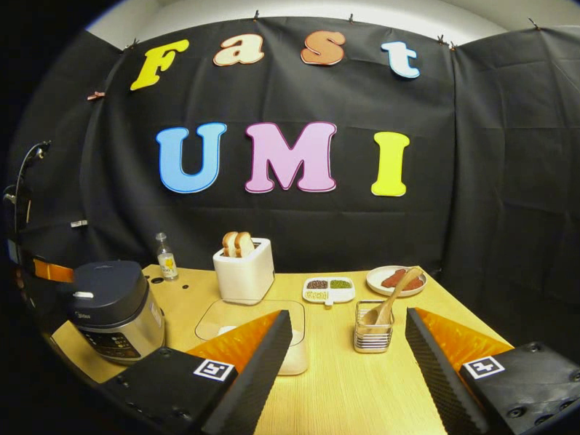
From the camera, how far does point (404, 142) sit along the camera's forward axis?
910 millimetres

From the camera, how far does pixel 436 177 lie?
93.6cm

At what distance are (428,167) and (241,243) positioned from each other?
894 mm

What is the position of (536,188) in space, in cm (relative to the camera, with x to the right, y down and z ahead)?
(96.7, -12.6, 53.3)

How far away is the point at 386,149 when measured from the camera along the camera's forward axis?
0.908 m

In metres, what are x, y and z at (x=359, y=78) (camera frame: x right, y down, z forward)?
(0.272, -0.723, 0.858)

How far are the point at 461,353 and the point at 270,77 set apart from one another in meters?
1.080

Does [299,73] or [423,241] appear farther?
[423,241]

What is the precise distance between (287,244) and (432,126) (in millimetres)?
935

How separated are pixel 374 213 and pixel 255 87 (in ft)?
2.627

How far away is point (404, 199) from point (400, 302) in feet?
1.838

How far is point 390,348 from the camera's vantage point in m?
0.392

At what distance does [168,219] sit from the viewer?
91.7cm

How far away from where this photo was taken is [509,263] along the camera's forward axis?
64.1 centimetres

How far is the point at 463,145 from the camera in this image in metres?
0.888

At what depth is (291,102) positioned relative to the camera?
85.7 centimetres

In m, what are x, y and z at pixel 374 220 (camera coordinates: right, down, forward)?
(0.355, 0.014, 0.942)

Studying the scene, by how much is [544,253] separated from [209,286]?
1284 millimetres

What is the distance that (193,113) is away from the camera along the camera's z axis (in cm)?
84.8
